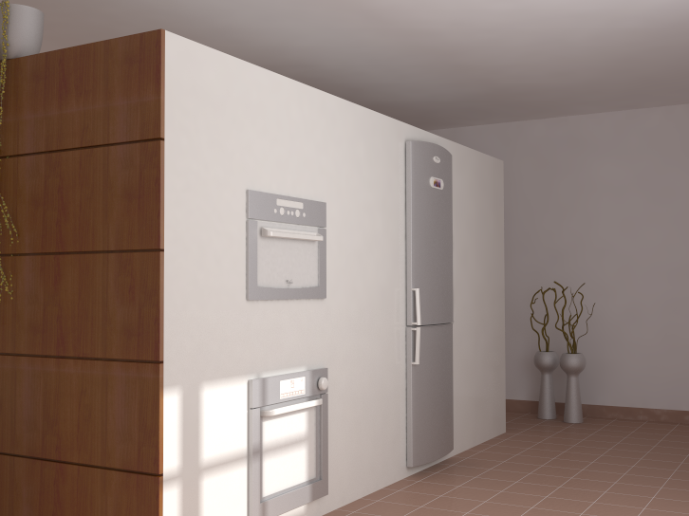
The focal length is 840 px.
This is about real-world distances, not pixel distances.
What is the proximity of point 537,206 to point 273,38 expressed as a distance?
3.19 meters

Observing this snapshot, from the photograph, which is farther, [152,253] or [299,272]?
[299,272]

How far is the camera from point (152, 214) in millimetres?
3039

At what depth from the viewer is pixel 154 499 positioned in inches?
118

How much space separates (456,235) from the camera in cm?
542

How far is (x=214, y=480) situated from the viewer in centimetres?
325

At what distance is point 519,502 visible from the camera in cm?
415

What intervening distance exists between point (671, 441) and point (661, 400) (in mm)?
902

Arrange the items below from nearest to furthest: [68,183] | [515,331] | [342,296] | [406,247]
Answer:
[68,183] → [342,296] → [406,247] → [515,331]

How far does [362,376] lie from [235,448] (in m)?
1.07

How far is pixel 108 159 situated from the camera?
10.4 feet

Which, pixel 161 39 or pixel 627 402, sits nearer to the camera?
pixel 161 39

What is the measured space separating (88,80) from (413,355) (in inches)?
93.2

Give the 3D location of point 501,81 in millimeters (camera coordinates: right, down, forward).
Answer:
(1092, -1231, 5843)

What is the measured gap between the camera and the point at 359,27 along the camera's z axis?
4649mm

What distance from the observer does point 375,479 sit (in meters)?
4.39

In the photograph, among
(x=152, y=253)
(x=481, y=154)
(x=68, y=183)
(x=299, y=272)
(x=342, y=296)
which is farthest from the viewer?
(x=481, y=154)

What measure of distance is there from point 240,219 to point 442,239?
6.27 ft

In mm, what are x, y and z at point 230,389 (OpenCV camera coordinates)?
(-454, 522, 3345)

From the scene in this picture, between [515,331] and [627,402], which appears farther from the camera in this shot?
[515,331]

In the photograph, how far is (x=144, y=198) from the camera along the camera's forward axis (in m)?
3.06

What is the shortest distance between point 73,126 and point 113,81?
10.1 inches

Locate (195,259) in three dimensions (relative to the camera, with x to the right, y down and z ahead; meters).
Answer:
(-0.56, 0.01, 3.18)
